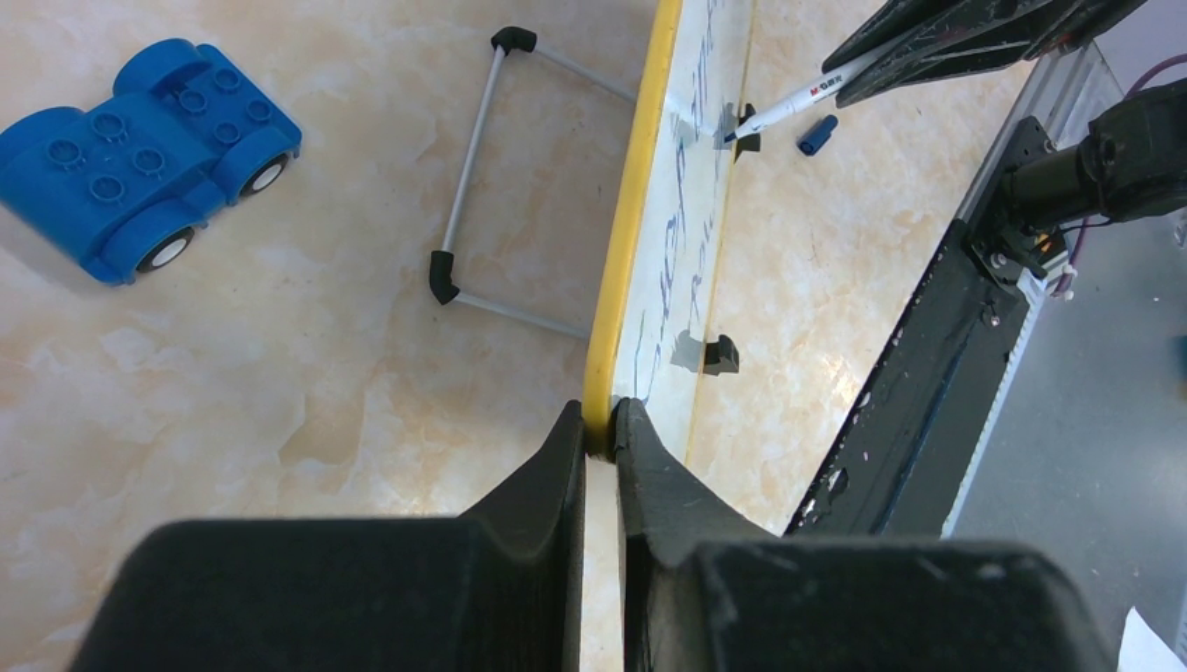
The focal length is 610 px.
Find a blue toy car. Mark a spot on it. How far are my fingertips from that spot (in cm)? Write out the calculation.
Where the fingertips would meet: pixel (603, 415), depth ≈ 14.9 cm
Blue toy car: pixel (121, 171), depth ≈ 20.8 cm
Forward = object depth - fingertip depth = 20.8 - 14.9 = 5.9 cm
Right of the fingertips ≈ -16.8 cm
Down from the fingertips ≈ -7.7 cm
Total distance = √(forward² + right² + down²) = √(5.9² + (-16.8)² + (-7.7)²) = 19.4 cm
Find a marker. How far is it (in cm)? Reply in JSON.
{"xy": [830, 83], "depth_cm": 28.3}
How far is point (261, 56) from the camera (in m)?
0.269
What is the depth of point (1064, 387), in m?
0.558
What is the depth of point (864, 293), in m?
0.447
